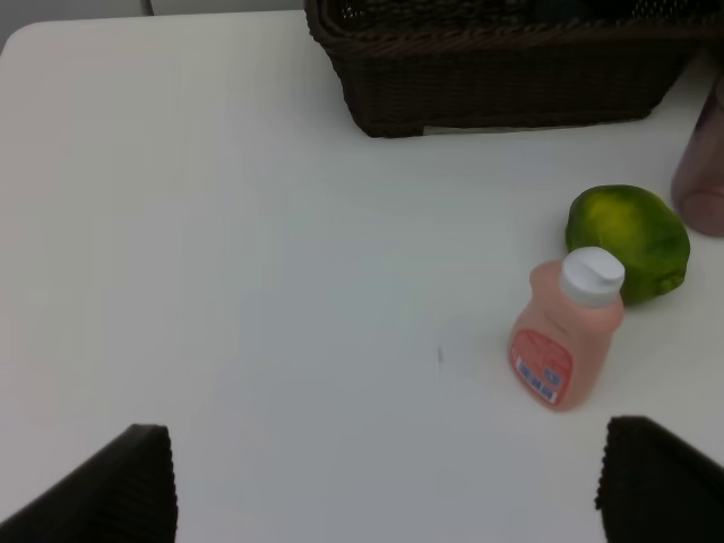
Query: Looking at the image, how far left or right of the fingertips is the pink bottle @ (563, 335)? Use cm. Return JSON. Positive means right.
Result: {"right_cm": 9.6}
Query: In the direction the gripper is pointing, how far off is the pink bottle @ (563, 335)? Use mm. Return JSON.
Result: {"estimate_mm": 201}
